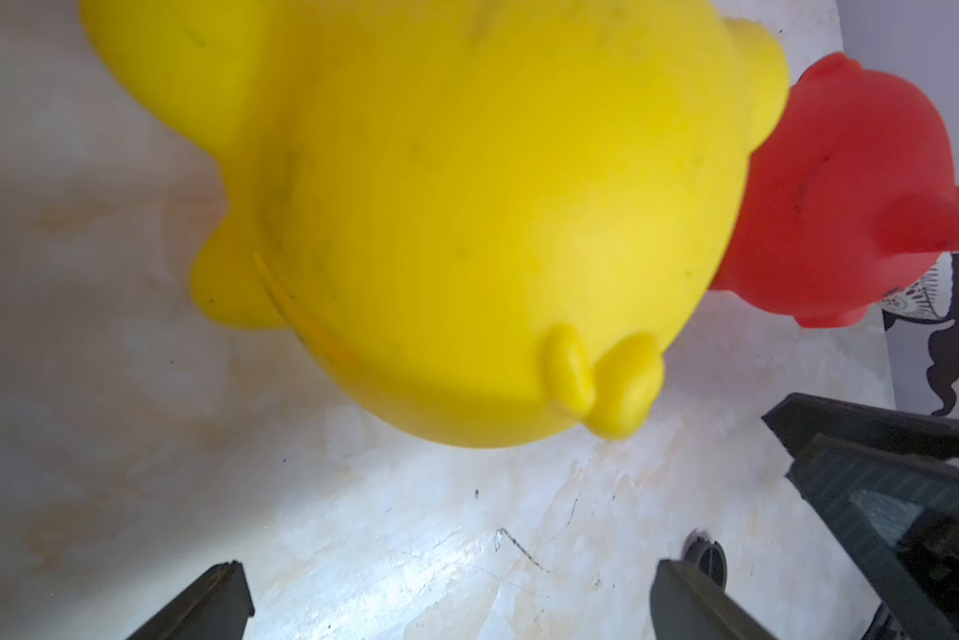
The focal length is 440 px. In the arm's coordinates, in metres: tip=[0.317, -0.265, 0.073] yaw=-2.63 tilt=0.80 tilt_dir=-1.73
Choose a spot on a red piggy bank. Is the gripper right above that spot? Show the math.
Red piggy bank: pixel (854, 211)
Where the gripper would land: (347, 526)
Offset right in the image ≈ 0.199 m
Offset up in the image ≈ 0.116 m
Image right, in the arm's axes = (cos(yaw), sin(yaw)) = (cos(-2.63), sin(-2.63)) = (-0.872, -0.490)
Image up, in the arm's axes = (-sin(yaw), cos(yaw)) = (0.490, -0.872)
Move = offset right × image right + offset up × image up = 0.199 × (-0.872, -0.490) + 0.116 × (0.490, -0.872) = (-0.117, -0.199) m
Target = tip + move = (0.317, -0.265) + (-0.117, -0.199) = (0.200, -0.464) m
Length of the move = √((-0.117)² + (-0.199)²) = 0.231 m
Lined up (within 0.02 m)? 0.231 ≥ 0.02, so no
